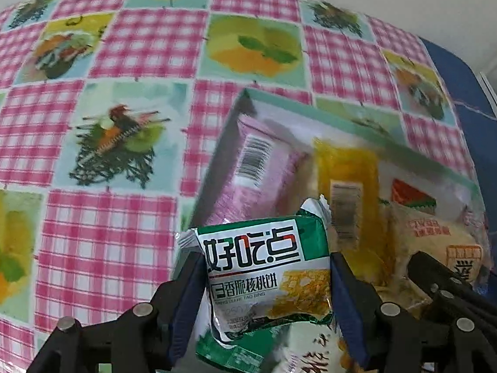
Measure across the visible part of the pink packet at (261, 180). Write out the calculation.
True span ≈ 4.2 cm
Edges: (230, 170), (287, 188)
Span in the image = sqrt((287 - 230)^2 + (188 - 170)^2) = 60 px
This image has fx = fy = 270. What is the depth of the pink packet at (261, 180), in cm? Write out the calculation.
Depth = focal length * true span / span in the image = 270 * 4.2 / 60 = 18.9 cm
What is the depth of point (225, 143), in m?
0.20
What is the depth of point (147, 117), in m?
0.23
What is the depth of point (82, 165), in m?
0.20
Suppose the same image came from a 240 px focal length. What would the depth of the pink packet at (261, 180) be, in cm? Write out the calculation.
Depth = focal length * true span / span in the image = 240 * 4.2 / 60 = 16.8 cm
